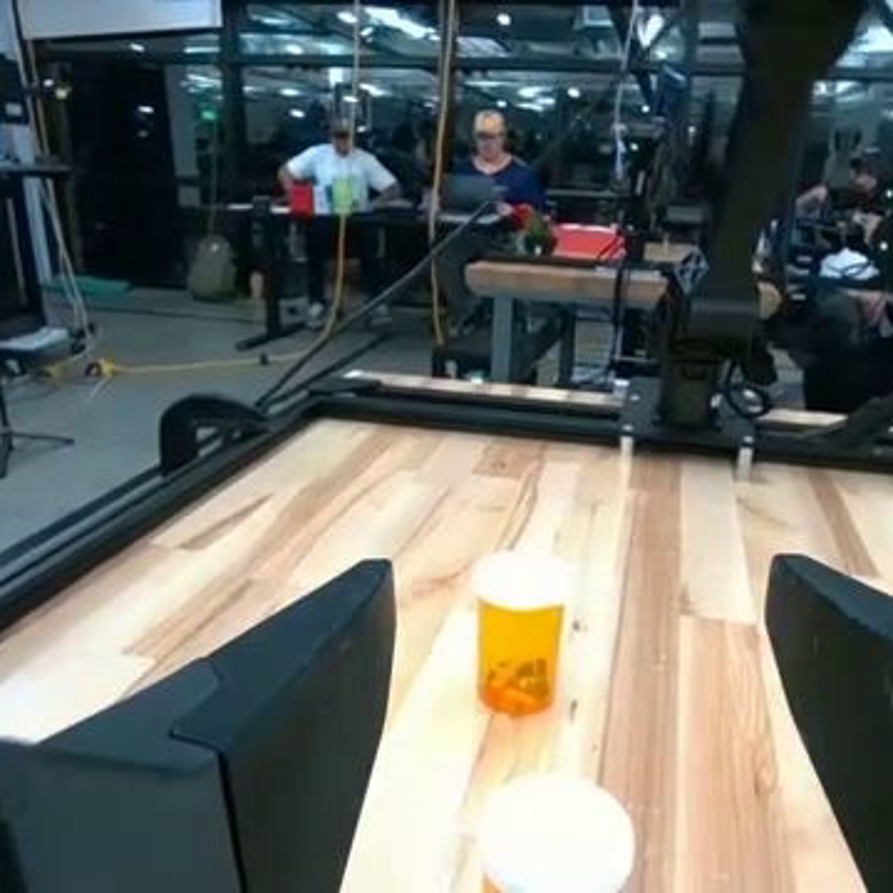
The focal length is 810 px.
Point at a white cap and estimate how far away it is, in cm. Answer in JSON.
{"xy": [556, 844], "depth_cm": 22.6}
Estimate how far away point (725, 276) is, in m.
0.666
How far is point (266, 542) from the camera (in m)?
0.543
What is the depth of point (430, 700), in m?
0.393
